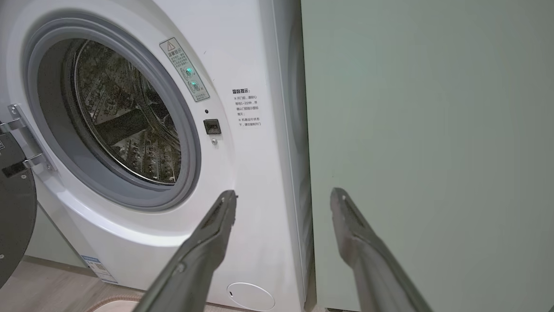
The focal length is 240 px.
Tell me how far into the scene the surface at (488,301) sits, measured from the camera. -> Approximately 38.1 cm.
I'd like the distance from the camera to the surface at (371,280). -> Approximately 6.7 cm.
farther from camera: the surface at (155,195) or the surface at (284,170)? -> The surface at (155,195).
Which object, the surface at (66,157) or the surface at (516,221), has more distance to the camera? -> The surface at (66,157).
